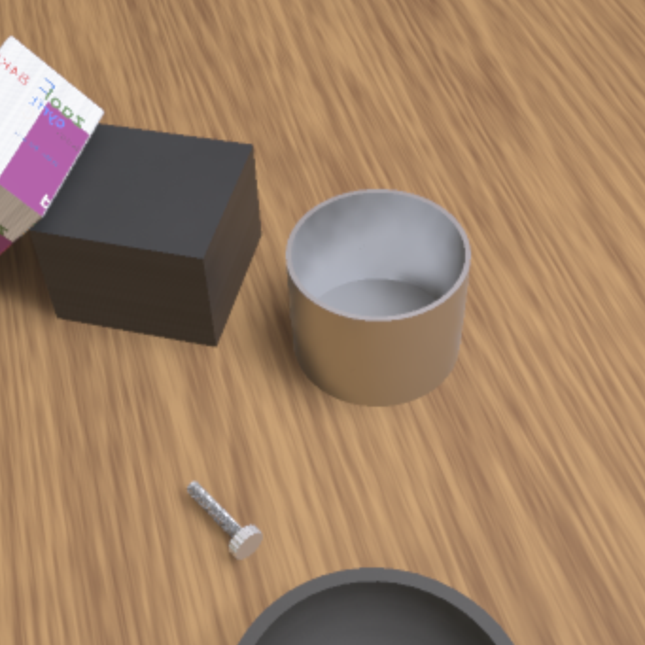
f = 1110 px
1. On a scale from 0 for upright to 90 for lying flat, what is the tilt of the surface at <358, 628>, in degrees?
44°
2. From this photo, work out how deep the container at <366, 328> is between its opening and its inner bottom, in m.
0.047 metres
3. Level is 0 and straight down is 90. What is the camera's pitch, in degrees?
49°
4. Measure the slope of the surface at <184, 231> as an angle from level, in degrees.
0°
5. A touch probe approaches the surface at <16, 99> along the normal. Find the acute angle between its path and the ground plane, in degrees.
46°
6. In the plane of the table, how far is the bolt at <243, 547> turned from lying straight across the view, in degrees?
48°
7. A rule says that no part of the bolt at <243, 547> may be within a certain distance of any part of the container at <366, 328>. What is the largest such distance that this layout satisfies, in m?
0.062 metres
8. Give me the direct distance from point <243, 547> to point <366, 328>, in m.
0.084 metres
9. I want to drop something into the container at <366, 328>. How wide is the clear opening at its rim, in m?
0.062 metres
